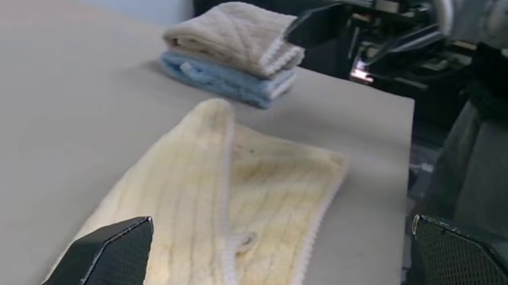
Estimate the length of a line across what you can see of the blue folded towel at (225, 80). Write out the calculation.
Real size ≈ 16.8 cm
Opposite edges: (163, 70), (287, 90)
Apparent size = √((287 - 163)² + (90 - 70)²) = 126 px
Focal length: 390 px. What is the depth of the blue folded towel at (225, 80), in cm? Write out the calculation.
Depth = focal length × real size / apparent size = 390 × 16.8 / 126 = 52.0 cm
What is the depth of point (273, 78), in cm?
48.2
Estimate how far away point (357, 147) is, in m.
0.442
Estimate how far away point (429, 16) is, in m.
0.304
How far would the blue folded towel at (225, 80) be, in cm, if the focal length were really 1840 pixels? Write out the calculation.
Depth = focal length × real size / apparent size = 1840 × 16.8 / 126 = 245.3 cm
